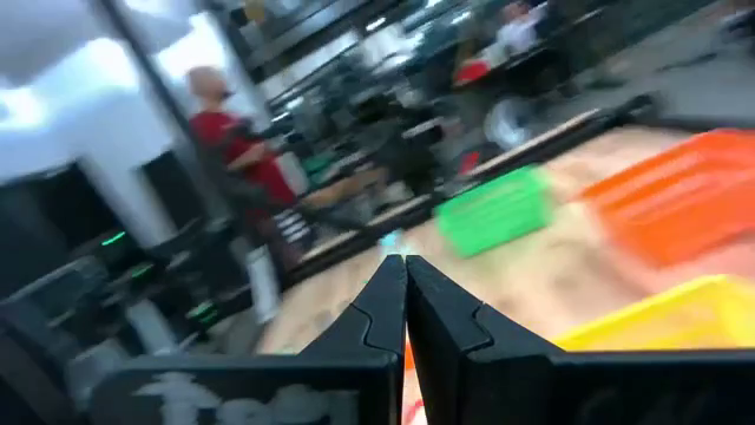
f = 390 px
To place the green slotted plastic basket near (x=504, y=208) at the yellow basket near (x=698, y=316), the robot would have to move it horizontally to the right in the image.
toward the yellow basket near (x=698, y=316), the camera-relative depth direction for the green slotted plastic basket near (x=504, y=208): closer
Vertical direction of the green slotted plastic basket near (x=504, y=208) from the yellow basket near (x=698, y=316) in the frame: up
